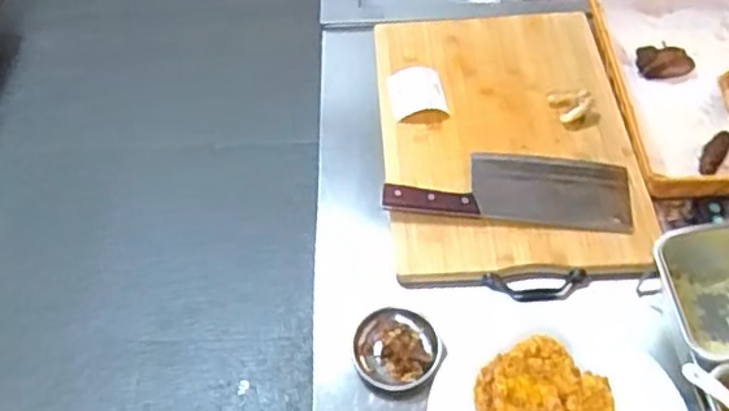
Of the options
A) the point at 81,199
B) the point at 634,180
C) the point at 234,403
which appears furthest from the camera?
the point at 81,199

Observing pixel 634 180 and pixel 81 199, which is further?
pixel 81 199

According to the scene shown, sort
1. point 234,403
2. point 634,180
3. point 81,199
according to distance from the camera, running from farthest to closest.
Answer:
1. point 81,199
2. point 234,403
3. point 634,180

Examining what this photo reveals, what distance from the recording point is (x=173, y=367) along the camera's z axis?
5.570ft

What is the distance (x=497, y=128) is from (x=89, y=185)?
1402mm

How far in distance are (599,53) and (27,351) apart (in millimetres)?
1413

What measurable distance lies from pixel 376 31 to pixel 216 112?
112.6 cm

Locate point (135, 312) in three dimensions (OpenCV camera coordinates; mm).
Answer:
(-552, 258, 1761)

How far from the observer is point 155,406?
1643 mm

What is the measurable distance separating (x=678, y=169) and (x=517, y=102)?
0.207 metres

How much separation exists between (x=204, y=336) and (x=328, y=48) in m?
0.906

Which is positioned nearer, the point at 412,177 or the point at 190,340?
the point at 412,177

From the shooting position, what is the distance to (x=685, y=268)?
2.507 feet

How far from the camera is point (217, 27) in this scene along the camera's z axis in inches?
91.01

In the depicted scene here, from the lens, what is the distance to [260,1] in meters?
2.315

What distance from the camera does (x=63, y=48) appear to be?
7.100ft

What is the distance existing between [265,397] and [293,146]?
69.8 centimetres

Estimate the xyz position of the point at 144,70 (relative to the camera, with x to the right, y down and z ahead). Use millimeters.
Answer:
(-651, -399, 2153)

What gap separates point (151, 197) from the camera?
1.976 metres

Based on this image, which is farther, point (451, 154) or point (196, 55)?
point (196, 55)

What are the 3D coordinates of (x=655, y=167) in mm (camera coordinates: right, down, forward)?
(341, -45, 875)

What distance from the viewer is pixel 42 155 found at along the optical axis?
2026 mm

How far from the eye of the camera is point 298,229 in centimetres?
187.3
